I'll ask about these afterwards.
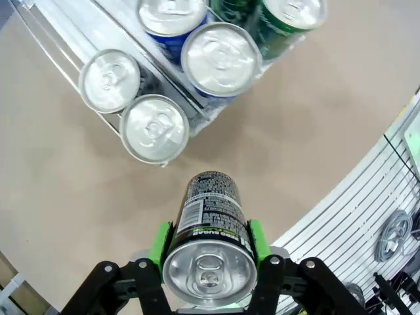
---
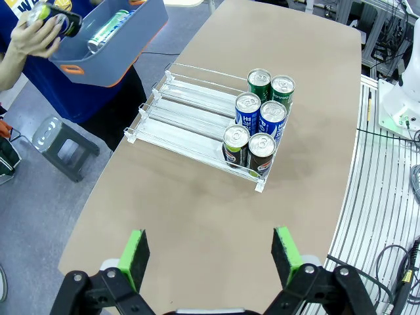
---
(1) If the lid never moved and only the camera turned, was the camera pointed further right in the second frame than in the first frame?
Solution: No.
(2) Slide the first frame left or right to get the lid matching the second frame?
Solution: Right.
